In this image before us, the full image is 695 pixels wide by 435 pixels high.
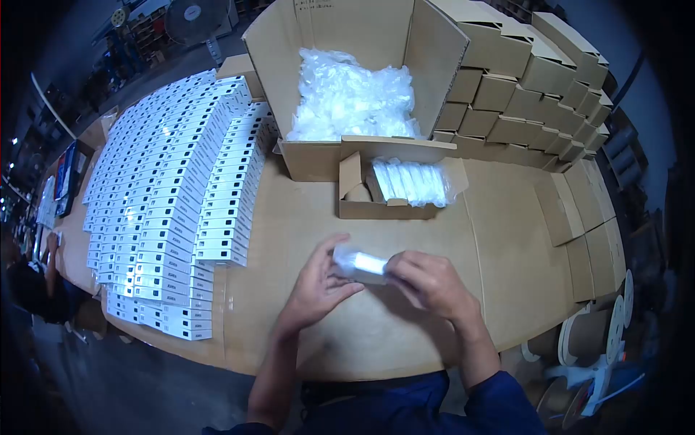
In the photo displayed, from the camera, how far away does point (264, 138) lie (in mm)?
532

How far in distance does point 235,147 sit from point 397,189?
1.257ft

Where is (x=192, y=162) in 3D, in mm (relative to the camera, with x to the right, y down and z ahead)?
(-308, -113, 373)

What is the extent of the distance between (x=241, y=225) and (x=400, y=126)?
40.3 centimetres

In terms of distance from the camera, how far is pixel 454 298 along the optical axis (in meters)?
0.255

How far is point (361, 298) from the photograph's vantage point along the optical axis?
0.441m

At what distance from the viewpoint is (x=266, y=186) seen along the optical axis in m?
0.531

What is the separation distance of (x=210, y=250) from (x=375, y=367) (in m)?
0.407

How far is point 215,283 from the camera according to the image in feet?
1.447

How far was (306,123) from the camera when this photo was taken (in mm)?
466

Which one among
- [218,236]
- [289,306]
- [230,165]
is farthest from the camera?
[230,165]

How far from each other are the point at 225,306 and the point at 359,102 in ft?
1.854

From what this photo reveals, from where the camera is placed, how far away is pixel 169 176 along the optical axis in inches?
13.67

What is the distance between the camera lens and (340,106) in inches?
18.37

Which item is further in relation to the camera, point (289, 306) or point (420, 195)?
point (420, 195)

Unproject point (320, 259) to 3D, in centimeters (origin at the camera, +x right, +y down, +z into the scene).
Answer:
(-3.2, 6.1, 32.4)

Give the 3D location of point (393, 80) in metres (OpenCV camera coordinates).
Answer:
(0.123, -0.329, 0.454)

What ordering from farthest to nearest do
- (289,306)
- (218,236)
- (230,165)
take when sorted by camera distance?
(230,165), (218,236), (289,306)

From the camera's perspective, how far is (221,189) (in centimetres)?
43.3

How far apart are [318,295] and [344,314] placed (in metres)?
0.152

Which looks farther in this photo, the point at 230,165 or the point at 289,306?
the point at 230,165

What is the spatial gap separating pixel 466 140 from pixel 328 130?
358mm
